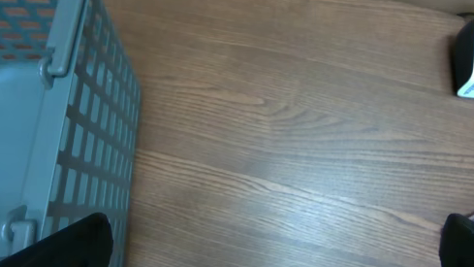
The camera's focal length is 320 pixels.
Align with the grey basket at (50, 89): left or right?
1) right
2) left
2) left
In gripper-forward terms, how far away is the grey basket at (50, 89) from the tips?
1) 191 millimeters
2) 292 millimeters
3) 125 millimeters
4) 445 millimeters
3) 125 millimeters
